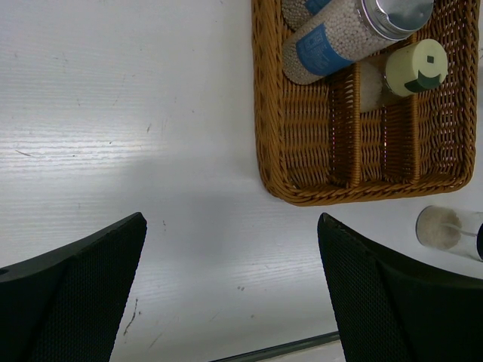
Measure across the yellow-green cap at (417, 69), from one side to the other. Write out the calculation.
Physical size ≈ 4.4 cm
Edges: (409, 45), (424, 90)
Size in the image = √((424 − 409)² + (90 − 45)²) = 47 px
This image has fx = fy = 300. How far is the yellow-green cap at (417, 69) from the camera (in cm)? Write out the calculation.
Depth = focal length × physical size ÷ size in the image = 300 × 4.4 ÷ 47 = 28.1 cm
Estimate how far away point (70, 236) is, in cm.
28.8
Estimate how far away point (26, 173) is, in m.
0.272
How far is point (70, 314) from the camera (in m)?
0.086
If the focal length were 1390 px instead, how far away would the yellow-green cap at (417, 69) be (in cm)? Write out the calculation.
Depth = focal length × physical size ÷ size in the image = 1390 × 4.4 ÷ 47 = 130.1 cm
